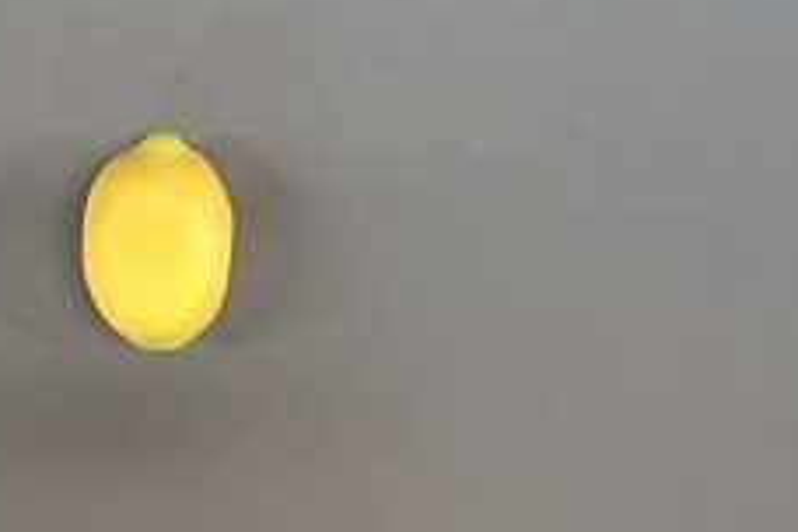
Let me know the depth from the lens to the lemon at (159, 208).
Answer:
The camera is 541mm from the lemon at (159, 208).
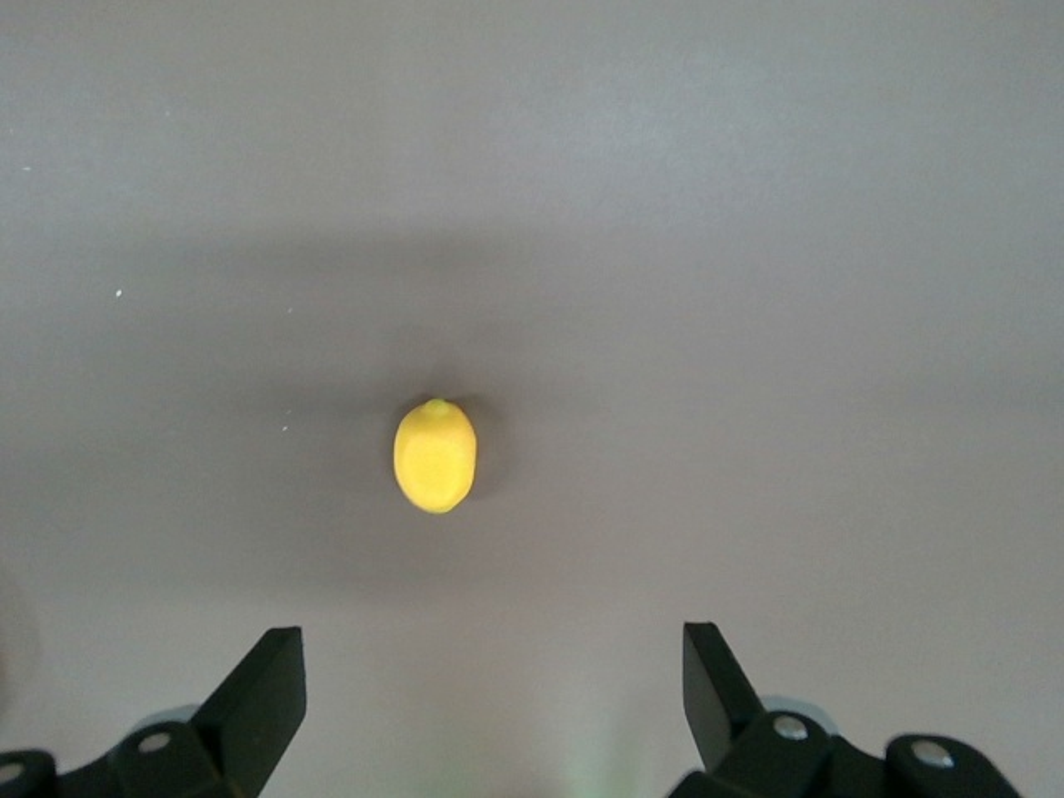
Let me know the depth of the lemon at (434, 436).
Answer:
The camera is 473mm from the lemon at (434, 436).
